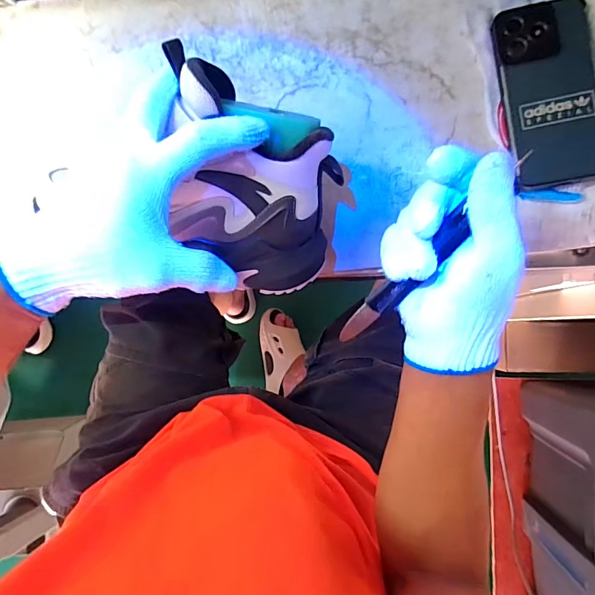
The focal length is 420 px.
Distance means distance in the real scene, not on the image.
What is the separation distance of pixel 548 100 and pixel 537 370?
618 millimetres

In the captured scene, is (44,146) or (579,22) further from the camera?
(44,146)

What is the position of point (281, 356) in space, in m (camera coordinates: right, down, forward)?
(-0.038, 0.149, 1.044)

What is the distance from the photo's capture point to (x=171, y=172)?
278 mm

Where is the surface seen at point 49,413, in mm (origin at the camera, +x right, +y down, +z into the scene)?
(-744, 349, 1258)

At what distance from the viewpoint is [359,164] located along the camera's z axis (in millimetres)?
410

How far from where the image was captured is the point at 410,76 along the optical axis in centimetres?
40.9

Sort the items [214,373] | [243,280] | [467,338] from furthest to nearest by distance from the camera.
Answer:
[214,373] > [243,280] > [467,338]

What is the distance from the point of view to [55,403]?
127.0 cm

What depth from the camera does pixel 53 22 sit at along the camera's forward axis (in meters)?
0.448

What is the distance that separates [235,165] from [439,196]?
0.148 meters

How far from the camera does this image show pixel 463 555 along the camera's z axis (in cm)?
33.7

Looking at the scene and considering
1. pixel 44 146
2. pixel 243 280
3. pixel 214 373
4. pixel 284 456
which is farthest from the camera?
pixel 214 373

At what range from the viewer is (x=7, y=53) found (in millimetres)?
455

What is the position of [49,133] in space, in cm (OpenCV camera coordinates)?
(-25.8, -17.1, 45.3)

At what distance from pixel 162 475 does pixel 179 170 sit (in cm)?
26.6

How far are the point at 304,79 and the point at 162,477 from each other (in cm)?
40.0

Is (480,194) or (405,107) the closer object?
(480,194)

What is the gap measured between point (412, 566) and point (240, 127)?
37.3 cm

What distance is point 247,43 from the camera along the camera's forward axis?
1.400 ft

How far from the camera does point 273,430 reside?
44.6 centimetres

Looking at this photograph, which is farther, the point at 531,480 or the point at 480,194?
the point at 531,480

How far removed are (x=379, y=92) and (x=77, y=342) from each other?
1211 millimetres
